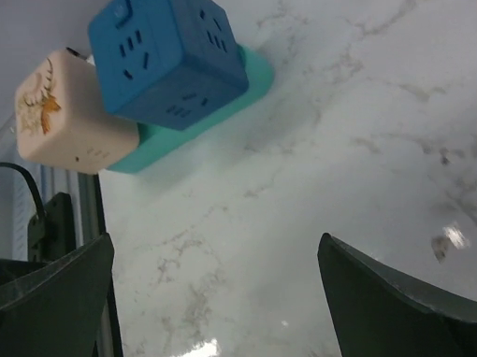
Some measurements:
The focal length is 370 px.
Input: If the gripper traveled in a straight line from the camera to each object, which trip would be longer, the teal socket block @ 160,141 or the blue socket cube @ 170,67?
Output: the teal socket block
Input: When handing tools across in bottom-to-top image order, which of the blue socket cube @ 170,67 or the teal socket block @ 160,141 passes over last?
Output: the blue socket cube
